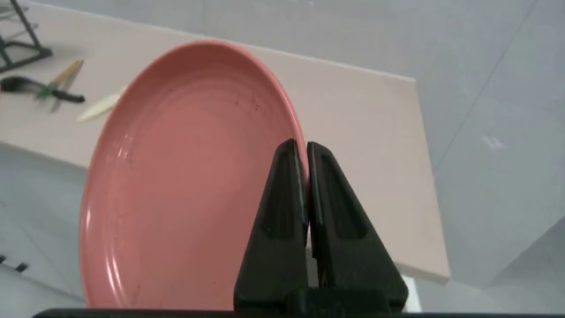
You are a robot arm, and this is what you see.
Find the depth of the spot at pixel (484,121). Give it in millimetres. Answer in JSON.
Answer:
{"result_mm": 788}
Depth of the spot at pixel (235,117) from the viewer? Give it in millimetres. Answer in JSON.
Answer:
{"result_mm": 172}
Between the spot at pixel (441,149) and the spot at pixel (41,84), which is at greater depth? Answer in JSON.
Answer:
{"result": "spot at pixel (441,149)"}
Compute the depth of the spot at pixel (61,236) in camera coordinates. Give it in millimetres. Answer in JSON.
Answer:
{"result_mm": 588}
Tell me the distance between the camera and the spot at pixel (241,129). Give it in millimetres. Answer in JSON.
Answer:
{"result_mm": 168}
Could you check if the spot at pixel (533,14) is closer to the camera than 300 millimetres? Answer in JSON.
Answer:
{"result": false}
